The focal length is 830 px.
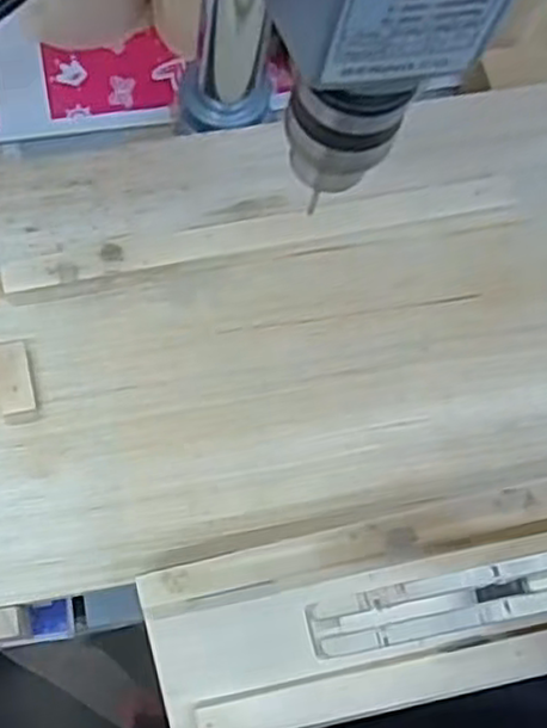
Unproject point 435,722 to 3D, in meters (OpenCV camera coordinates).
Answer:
(0.087, 0.191, 0.430)

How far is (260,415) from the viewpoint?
0.374 m

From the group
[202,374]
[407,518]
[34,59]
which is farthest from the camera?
[34,59]

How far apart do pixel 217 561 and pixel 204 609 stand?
20 mm

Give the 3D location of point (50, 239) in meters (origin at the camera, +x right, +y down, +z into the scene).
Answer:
(-0.105, -0.058, 0.393)

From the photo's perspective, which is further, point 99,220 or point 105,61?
point 105,61

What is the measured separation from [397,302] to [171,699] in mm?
209

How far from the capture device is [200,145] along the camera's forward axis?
1.379ft

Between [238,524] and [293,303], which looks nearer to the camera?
[238,524]

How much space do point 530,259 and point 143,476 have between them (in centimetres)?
21.1

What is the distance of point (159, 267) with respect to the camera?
1.280 ft

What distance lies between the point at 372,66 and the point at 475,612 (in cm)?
15.7

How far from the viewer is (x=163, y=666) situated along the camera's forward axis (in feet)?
1.023

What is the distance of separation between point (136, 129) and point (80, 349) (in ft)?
0.480

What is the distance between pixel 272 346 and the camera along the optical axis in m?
0.388

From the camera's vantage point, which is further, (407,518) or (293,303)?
(293,303)

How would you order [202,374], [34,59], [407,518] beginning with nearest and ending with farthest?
1. [407,518]
2. [202,374]
3. [34,59]

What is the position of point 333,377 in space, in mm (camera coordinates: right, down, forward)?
(26, 8, 385)

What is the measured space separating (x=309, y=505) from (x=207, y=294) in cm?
10.8

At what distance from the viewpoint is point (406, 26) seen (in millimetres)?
206

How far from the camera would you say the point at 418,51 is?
8.45 inches

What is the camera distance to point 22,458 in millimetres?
349

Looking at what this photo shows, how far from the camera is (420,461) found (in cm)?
37.7
